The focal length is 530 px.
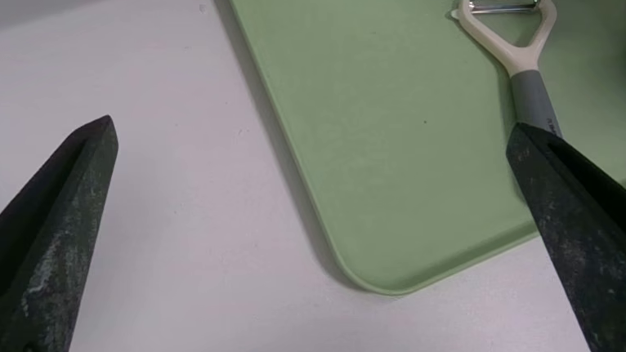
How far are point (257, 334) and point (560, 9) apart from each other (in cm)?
29.5

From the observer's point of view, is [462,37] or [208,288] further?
[462,37]

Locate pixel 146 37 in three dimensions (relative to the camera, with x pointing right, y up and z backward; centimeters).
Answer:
(-10.0, 8.3, -30.7)

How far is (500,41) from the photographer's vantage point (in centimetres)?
34.1

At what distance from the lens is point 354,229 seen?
0.998 ft

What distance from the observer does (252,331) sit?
0.283m

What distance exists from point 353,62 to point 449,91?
6.4 centimetres

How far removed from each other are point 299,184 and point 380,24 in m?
0.119

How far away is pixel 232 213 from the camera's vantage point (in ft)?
0.965

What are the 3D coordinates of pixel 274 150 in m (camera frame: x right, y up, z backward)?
(-0.023, 0.015, -0.308)

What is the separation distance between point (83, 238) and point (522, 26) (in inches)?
13.34

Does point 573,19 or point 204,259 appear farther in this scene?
point 573,19

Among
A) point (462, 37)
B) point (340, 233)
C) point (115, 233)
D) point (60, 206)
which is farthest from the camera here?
point (462, 37)

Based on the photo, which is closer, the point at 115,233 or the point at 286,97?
the point at 115,233

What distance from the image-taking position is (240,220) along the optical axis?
0.294 m

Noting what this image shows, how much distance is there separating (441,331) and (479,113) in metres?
0.135

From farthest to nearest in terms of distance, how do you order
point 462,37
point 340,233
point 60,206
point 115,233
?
1. point 462,37
2. point 340,233
3. point 115,233
4. point 60,206

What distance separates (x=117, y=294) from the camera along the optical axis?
0.272m

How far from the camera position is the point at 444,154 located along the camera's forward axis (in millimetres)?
327

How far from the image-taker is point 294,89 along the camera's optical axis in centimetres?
31.6

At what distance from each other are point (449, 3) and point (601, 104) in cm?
11.9

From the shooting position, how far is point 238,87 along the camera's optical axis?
0.311 metres

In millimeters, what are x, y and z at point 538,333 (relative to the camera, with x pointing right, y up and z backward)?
(129, -90, -316)
